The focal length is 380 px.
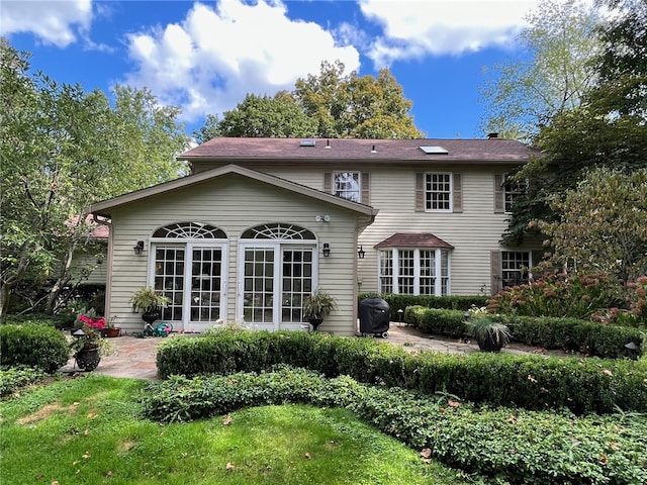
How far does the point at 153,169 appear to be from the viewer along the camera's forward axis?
20609 millimetres

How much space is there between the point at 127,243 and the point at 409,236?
8.93m

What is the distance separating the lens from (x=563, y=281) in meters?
9.47

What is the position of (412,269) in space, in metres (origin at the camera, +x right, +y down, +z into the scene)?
(3.11, 0.93, 13.38)

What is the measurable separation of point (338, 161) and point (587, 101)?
9.35 metres

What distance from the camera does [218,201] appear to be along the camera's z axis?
9.12 metres

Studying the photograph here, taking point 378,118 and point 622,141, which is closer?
point 622,141

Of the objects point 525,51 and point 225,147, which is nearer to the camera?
point 225,147

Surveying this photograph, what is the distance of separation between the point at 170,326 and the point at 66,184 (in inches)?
185

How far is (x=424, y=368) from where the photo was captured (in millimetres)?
4527

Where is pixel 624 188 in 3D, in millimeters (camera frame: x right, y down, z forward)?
(6485, -1166, 8289)

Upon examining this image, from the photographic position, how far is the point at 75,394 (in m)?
4.68

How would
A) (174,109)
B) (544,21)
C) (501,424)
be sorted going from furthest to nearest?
1. (174,109)
2. (544,21)
3. (501,424)

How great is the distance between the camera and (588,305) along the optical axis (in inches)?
342

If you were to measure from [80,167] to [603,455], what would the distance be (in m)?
12.2

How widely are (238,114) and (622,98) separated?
2049cm

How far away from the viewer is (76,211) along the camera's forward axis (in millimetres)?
10789

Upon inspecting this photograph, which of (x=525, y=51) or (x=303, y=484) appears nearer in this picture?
(x=303, y=484)

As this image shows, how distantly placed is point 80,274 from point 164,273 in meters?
4.69

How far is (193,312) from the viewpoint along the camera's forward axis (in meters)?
8.99

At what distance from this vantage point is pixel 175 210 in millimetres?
9078

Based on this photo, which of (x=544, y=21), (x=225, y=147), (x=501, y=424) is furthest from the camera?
(x=544, y=21)

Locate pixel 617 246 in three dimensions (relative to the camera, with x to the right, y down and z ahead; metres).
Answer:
(6.59, 0.08, 8.62)
